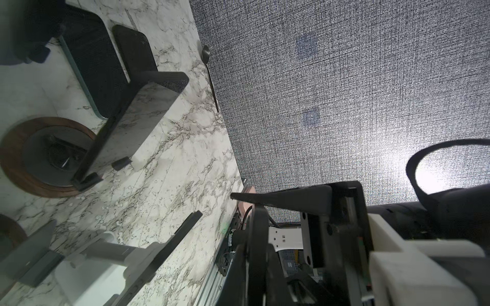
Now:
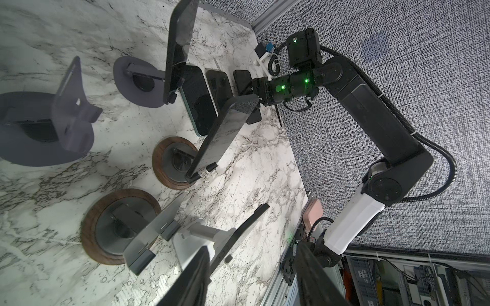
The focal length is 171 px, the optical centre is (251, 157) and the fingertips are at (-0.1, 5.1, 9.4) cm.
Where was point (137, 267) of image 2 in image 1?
out of view
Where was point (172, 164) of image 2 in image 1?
[47, 161]
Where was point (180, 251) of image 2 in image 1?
[69, 286]
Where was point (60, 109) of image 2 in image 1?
out of view
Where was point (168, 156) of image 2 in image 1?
[38, 149]
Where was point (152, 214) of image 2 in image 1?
[6, 246]
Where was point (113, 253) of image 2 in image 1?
out of view
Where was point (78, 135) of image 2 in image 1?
out of view
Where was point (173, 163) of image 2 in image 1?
[49, 159]
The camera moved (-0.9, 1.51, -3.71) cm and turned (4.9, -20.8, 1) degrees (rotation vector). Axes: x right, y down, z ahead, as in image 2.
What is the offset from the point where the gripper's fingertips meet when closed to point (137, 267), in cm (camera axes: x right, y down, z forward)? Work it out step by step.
Match in image 1: out of view, so can't triangulate
Depth ≈ 19.9 cm
Right of the camera ≈ -13.3 cm
Down from the camera ≈ 12.0 cm
From the fingertips = (right, down, depth) − fingertips = (-13.3, 12.0, 19.9) − (-0.1, 5.1, 9.4) = (-13.2, 6.9, 10.5) cm
Would the fingertips close on that exact spot? no
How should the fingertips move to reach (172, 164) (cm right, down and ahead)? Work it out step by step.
Match in image 1: (47, 161)
Lens distortion: small
Without the rotation = (47, 161) rotated by (-4.9, 20.8, -1) degrees = (155, 175)
Parallax in x = 155 − 172 = -17 px
Pixels from centre = 155 − 251 = -96 px
Depth = (focal length × move right − pixels from centre × move ahead) / parallax = (171 × (-0.9) − (-96) × (-3.71)) / (-17) = (-153.9 − 356.16) / (-17) = -510.06 / (-17) = 30.0 cm
Right of the camera = (x − centre x) × depth / focal length = (172 − 251) × 30.0 / 171 = -13.9 cm
Down from the camera = (y − centre y) × depth / focal length = (164 − 157) × 30.0 / 171 = 1.2 cm
From the fingertips = (right, down, depth) − fingertips = (-13.9, 1.2, 30.0) − (-0.1, 5.1, 9.4) = (-13.8, -3.9, 20.6) cm
Would the fingertips close on that exact spot? no
